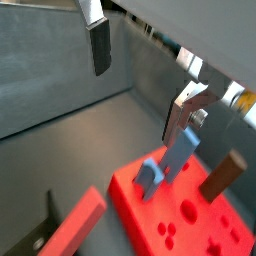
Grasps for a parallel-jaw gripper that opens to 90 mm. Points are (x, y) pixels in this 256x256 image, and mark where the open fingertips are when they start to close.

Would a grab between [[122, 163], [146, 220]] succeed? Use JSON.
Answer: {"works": false, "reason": "misses"}

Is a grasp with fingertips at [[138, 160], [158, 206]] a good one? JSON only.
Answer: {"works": true}

